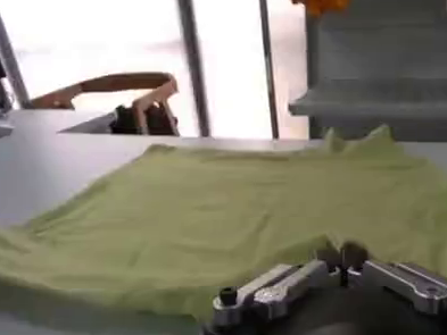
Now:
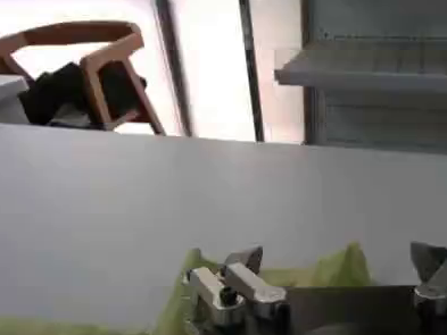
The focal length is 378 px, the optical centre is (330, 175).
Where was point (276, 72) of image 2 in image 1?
[290, 105]
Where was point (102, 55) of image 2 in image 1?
[147, 99]
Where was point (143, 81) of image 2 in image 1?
[175, 118]
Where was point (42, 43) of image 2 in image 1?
[94, 90]
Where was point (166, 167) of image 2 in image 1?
[236, 149]
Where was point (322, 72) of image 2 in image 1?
[324, 104]
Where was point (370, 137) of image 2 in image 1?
hidden
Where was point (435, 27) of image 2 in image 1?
[411, 71]
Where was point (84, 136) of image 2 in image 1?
[179, 138]
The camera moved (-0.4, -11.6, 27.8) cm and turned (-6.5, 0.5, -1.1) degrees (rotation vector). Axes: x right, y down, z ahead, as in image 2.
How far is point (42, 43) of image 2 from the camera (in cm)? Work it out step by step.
Same point in image 1: (94, 90)
Lens distortion: too large to triangulate
Depth ≈ 159.5 cm
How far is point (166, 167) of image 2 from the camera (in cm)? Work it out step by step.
Same point in image 1: (236, 149)
Lens distortion: small
With the camera's turn undone = (236, 149) rotated by (6.5, -0.5, 1.1) degrees = (232, 103)
Parallax in x = 232 - 166 = 66 px
Pixels from centre = 232 - 330 = -98 px
Depth = (focal length × move right - pixels from centre × move ahead) / parallax = (378 × (-0.4) - (-98) × 27.8) / 66 = (-151.2 - (-2724.4)) / 66 = 2573.2 / 66 = 39.0 cm
